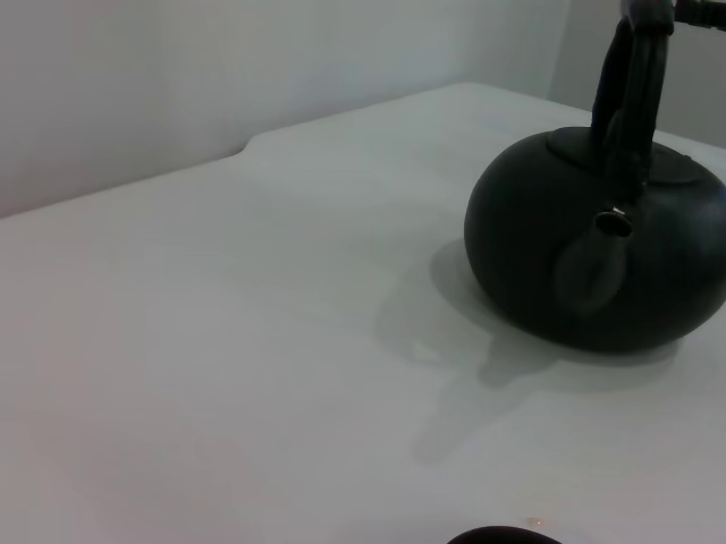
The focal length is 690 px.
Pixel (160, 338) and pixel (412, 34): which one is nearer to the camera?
pixel (160, 338)

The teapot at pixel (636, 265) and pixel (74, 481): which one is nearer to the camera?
pixel (74, 481)

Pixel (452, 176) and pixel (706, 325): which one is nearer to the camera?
pixel (706, 325)

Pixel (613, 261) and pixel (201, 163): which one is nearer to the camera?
pixel (613, 261)

